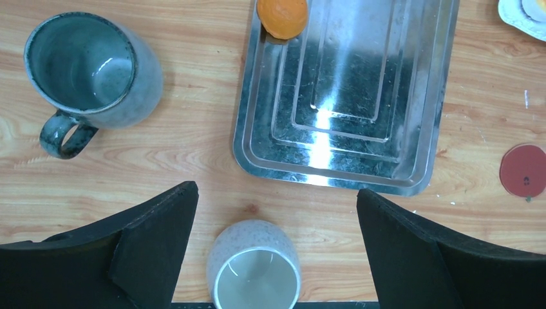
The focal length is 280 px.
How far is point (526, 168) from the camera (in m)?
0.399
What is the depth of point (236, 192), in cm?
32.8
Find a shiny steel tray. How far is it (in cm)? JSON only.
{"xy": [344, 87], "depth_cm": 34.6}
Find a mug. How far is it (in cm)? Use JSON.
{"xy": [253, 263], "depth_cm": 33.0}
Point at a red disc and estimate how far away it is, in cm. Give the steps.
Pixel: (524, 160)
Endpoints: (522, 145), (522, 196)
Size in pixels = 196 - 145 = 51 px
Physical size ≈ 7.5 cm
Depth = focal length · physical size / size in pixels = 280 · 7.5 / 51 = 41.2 cm
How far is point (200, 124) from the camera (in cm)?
31.8
